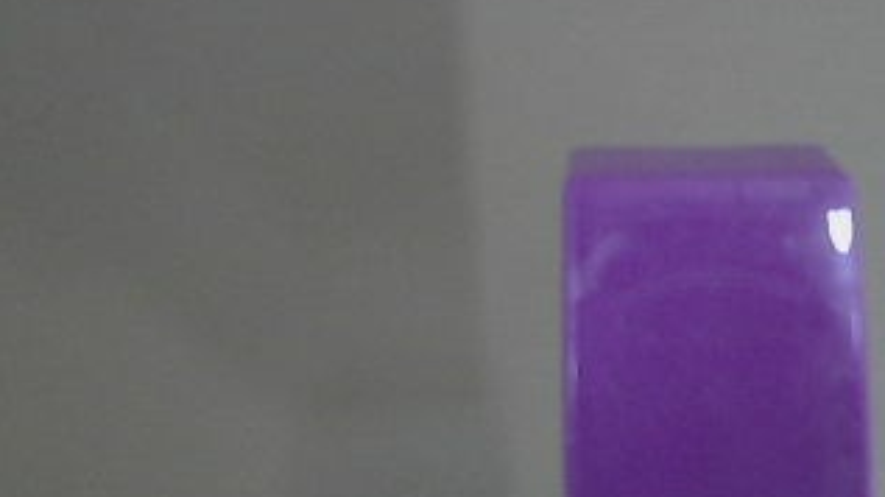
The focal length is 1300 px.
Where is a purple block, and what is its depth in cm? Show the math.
Pixel: (716, 336)
Endpoints: (568, 468), (867, 465)
Span in pixels = √((867 - 568)² + (468 - 465)²) = 299 px
True span ≈ 3.0 cm
Depth = focal length × true span / span in pixels = 1300 × 3.0 / 299 = 13.0 cm
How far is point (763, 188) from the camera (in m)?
0.135
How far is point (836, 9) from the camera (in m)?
0.218
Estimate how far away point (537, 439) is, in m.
0.225
